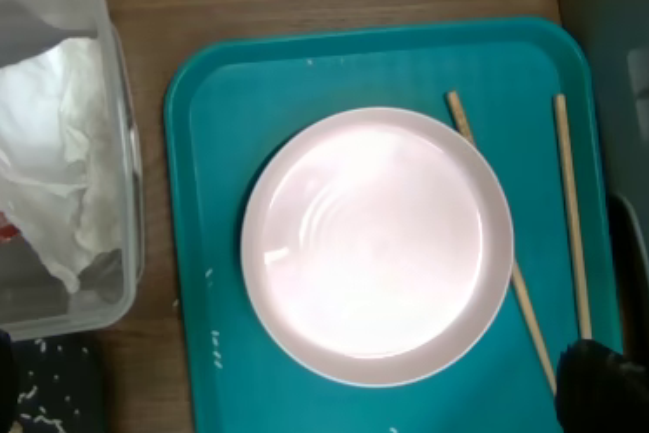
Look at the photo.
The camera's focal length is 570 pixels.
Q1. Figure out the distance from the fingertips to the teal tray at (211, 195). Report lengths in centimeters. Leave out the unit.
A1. 29.6

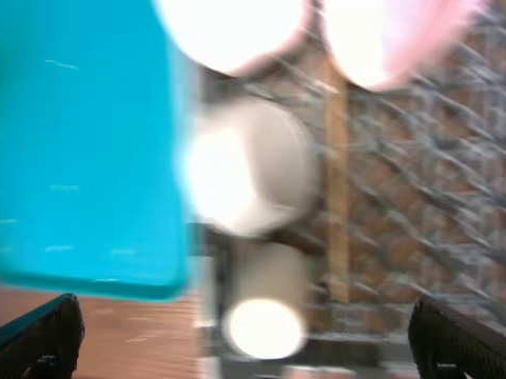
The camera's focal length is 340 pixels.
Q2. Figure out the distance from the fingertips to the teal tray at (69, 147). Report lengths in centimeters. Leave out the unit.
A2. 38.5

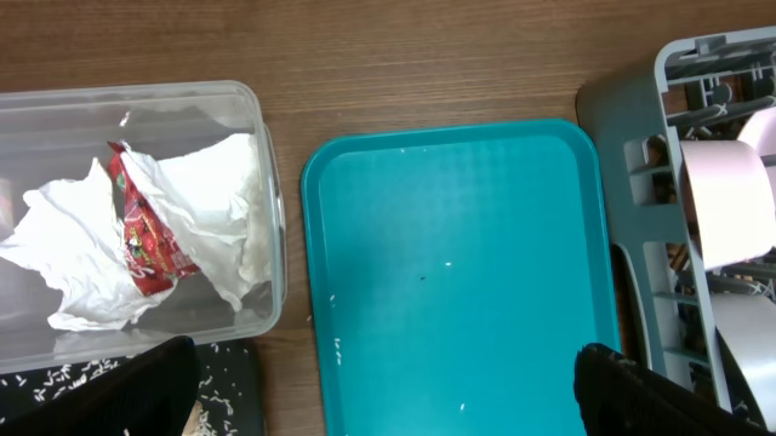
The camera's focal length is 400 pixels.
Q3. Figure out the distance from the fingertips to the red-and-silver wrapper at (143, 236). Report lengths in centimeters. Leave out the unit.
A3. 31.0

